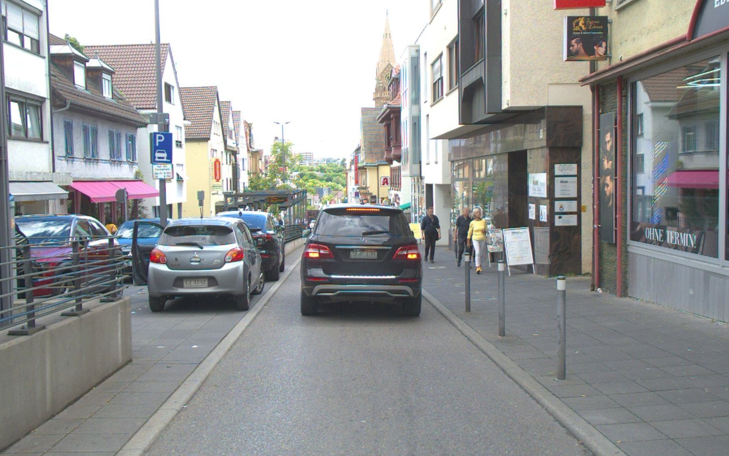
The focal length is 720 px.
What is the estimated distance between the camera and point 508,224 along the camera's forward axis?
20426mm

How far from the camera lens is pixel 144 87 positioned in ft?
156

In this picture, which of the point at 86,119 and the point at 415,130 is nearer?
the point at 86,119

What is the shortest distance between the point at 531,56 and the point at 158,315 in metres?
9.83

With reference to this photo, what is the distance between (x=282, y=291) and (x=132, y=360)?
756cm

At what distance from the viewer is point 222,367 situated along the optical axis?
739 cm

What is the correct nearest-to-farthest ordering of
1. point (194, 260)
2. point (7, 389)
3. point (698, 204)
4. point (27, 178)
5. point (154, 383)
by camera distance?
point (7, 389) → point (154, 383) → point (194, 260) → point (27, 178) → point (698, 204)

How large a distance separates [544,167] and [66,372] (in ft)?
43.0

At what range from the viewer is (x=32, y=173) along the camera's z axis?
2644 cm

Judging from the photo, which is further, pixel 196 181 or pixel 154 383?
pixel 196 181

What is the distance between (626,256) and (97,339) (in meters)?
8.62

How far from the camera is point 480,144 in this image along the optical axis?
76.8 feet

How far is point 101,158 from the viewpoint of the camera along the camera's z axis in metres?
36.9

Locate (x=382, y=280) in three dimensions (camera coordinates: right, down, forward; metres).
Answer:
(0.26, 0.74, 10.52)

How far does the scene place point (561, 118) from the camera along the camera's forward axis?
16063 mm

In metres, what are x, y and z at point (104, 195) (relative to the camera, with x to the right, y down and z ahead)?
(-12.30, -1.47, 33.79)

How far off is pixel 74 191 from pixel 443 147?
1731 cm

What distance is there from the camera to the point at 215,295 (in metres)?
11.7

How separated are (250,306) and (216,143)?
6190 centimetres

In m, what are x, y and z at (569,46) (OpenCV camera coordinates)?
(3.47, -2.94, 12.21)

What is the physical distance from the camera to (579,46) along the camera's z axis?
40.1 ft

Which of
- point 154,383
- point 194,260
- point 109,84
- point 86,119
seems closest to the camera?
point 154,383

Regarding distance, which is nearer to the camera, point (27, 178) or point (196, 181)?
point (27, 178)
